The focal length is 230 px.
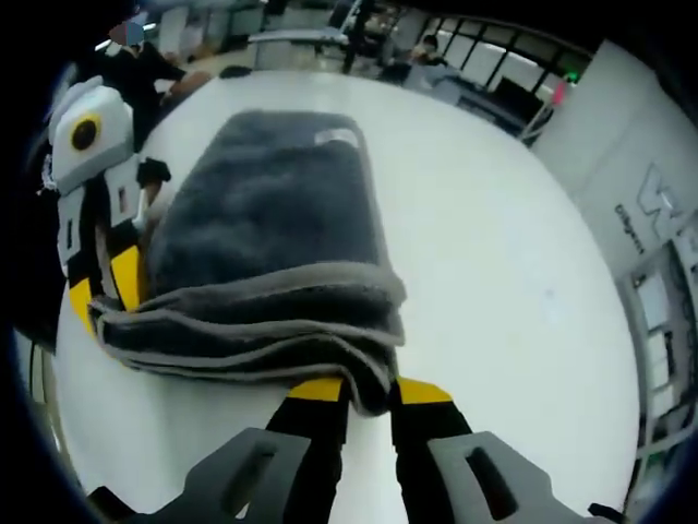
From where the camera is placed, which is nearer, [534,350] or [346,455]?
[346,455]

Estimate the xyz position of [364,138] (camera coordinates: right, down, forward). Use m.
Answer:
(0.003, -0.192, 0.292)

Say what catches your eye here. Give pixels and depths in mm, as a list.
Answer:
- small white label [336, 138]: 219 mm

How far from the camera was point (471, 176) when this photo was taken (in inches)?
12.99

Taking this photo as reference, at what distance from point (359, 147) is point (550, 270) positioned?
32.7 cm

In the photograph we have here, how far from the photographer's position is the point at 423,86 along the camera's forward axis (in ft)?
5.999

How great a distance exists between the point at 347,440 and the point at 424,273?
5.76 inches

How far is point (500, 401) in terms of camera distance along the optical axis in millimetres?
154

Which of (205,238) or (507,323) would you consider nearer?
(205,238)

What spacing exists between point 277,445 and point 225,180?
0.612ft

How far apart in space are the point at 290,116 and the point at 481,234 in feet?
0.919

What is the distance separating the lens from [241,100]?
0.294 metres

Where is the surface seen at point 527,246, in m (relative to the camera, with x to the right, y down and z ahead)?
(0.245, -0.039, 0.280)

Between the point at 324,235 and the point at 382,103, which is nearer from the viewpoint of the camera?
the point at 324,235

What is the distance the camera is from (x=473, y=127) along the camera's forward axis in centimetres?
53.9

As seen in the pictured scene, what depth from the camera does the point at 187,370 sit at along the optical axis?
102 millimetres

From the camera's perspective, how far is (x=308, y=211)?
0.156 m

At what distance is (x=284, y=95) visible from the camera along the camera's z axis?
0.331m
